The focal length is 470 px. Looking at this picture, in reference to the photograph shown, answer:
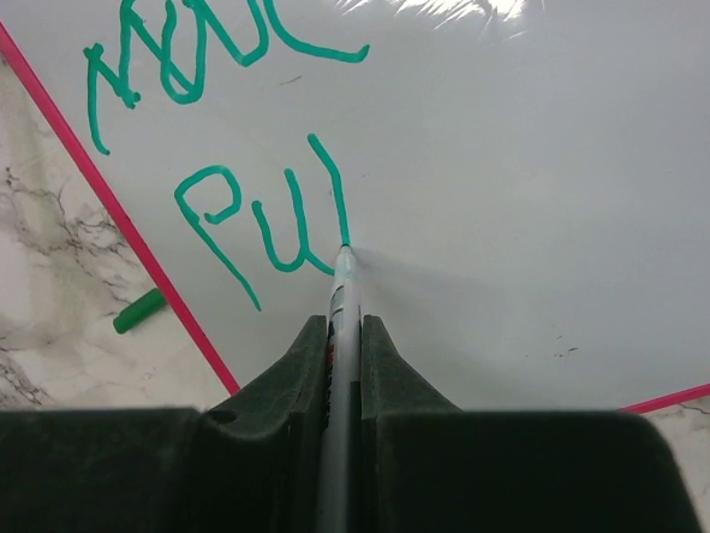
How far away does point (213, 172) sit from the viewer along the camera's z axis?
6.73 inches

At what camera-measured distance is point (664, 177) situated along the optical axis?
167 mm

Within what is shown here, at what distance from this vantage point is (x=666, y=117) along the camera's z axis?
0.158 m

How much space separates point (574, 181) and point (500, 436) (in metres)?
0.156

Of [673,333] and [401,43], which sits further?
[673,333]

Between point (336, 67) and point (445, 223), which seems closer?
point (336, 67)

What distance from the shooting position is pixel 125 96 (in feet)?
0.525

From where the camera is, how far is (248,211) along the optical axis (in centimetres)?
17.7

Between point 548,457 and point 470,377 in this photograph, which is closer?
point 548,457

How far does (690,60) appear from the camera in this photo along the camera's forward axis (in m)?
0.149

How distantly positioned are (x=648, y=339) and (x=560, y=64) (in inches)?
4.84

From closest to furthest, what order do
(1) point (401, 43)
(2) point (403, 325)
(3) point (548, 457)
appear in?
1. (3) point (548, 457)
2. (1) point (401, 43)
3. (2) point (403, 325)

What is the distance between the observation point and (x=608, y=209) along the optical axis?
0.568ft

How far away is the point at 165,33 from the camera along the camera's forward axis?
150mm

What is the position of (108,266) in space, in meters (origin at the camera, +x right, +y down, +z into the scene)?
(-0.167, 0.000, 0.323)

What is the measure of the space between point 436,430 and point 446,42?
143 millimetres

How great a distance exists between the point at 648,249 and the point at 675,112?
2.04 inches

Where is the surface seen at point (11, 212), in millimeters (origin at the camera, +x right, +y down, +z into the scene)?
(-252, -40, 349)

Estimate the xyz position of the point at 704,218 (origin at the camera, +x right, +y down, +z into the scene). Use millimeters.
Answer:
(133, -18, 173)

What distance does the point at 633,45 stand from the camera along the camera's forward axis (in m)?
0.148

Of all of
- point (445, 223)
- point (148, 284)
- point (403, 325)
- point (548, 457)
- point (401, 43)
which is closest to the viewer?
point (548, 457)

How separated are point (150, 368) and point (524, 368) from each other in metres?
0.232

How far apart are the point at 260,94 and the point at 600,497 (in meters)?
0.154
